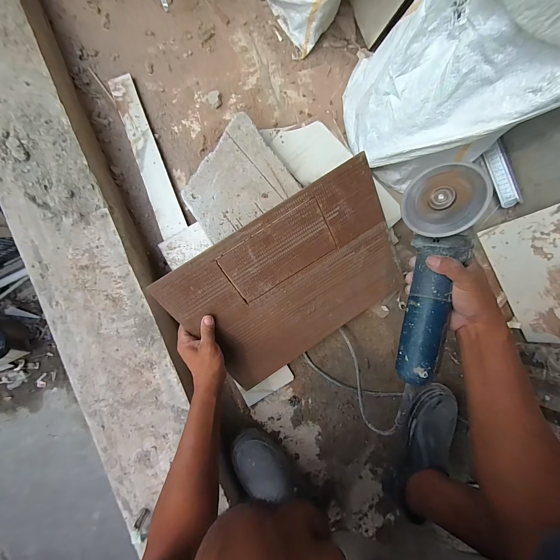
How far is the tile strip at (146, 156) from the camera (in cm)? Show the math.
Edges: (120, 76), (175, 234)
Actual span ≈ 36.4 cm
Span in pixels = sqrt((175 - 120)^2 + (234 - 76)^2) = 167 px
Focal length ≈ 260 px
Depth = focal length * actual span / span in pixels = 260 * 36.4 / 167 = 56.7 cm
